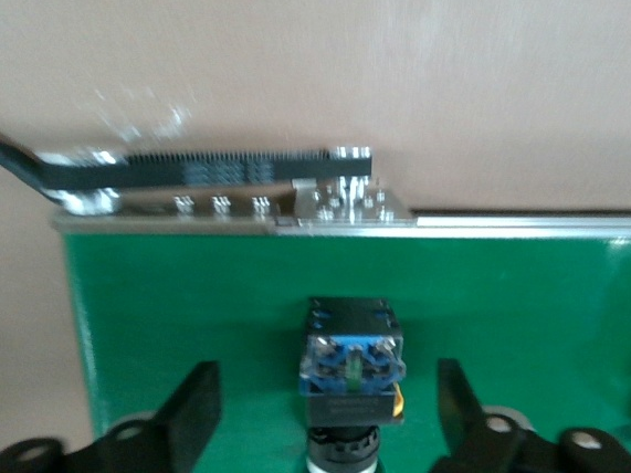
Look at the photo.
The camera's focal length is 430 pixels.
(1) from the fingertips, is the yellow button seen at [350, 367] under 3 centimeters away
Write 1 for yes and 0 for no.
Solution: 1
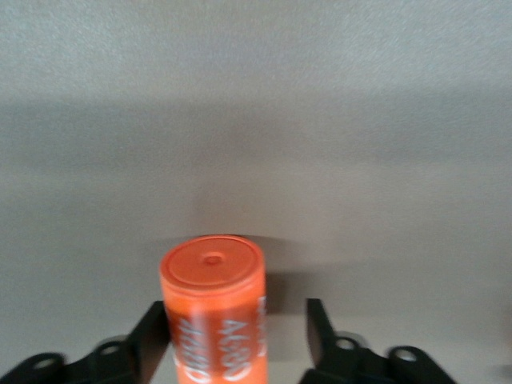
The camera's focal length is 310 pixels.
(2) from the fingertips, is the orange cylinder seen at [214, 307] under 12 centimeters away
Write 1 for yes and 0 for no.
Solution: 1
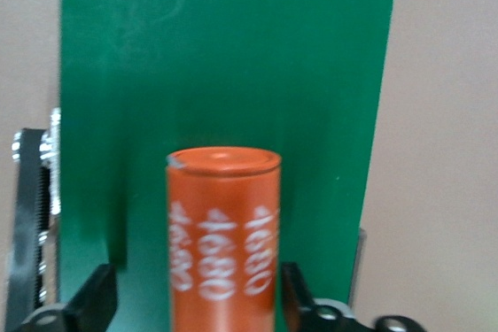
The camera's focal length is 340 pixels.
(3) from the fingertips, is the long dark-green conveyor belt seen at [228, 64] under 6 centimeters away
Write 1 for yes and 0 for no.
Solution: 0
